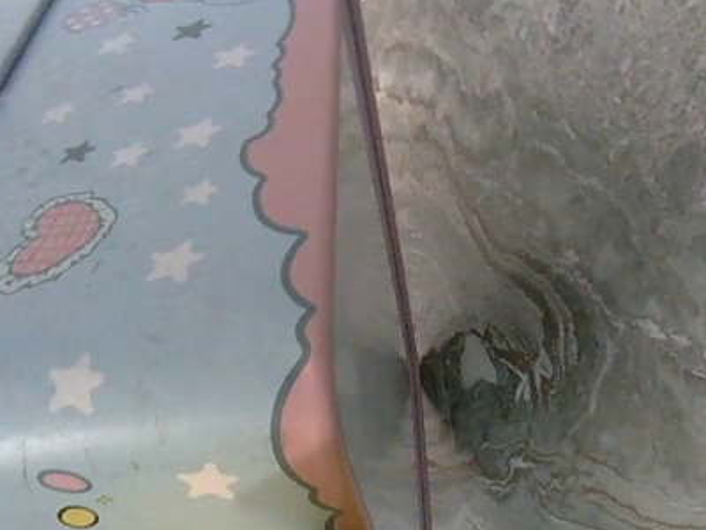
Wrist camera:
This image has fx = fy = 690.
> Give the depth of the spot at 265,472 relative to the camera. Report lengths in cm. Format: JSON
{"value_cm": 7.3}
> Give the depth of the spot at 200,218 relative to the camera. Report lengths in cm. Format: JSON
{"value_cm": 8.8}
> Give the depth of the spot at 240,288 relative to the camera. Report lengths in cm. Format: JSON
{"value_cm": 7.9}
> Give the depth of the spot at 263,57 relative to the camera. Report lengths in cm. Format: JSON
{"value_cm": 11.0}
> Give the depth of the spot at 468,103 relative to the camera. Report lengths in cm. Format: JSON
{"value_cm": 23.5}
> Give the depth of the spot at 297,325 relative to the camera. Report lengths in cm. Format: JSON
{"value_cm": 7.4}
